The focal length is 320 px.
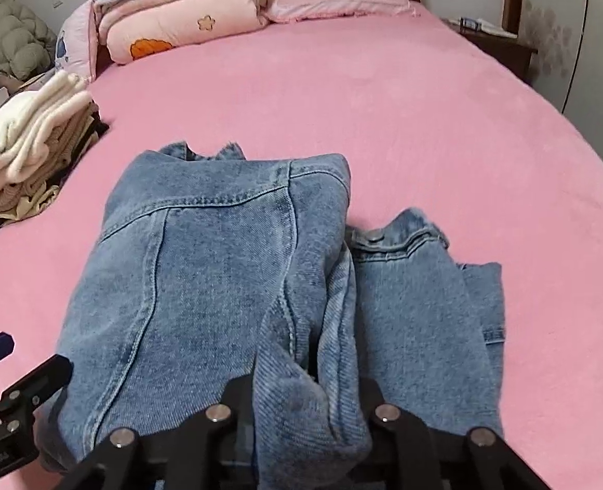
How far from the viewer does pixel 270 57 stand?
26.14 inches

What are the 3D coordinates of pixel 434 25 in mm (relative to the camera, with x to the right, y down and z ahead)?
(473, -803, 872)

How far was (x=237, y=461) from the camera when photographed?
58 millimetres

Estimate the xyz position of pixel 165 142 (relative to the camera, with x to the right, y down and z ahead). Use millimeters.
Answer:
(-202, -156, 430)

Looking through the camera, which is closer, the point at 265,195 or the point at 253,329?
the point at 253,329

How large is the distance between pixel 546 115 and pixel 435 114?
259 mm

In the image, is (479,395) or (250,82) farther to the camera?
(250,82)

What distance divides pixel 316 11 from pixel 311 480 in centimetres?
134.2

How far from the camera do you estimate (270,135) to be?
397mm

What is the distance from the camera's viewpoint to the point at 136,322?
0.138 metres

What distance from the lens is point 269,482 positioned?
60 millimetres

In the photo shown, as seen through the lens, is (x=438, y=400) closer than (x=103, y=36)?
Yes

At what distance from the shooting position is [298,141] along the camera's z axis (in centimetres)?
38.0

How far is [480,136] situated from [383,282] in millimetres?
300

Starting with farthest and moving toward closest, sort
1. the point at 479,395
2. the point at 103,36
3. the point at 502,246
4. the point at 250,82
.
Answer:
the point at 103,36 > the point at 250,82 > the point at 502,246 > the point at 479,395

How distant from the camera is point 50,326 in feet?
0.764

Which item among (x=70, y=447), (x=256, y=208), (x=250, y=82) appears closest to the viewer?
(x=70, y=447)

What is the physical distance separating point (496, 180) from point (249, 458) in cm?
35.5

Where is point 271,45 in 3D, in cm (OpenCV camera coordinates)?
(-8.1, -54.6, 74.6)

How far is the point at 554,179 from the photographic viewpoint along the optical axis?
29.8cm

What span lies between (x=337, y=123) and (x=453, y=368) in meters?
0.341

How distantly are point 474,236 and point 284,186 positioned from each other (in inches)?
7.10

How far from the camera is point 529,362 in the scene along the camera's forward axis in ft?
0.555
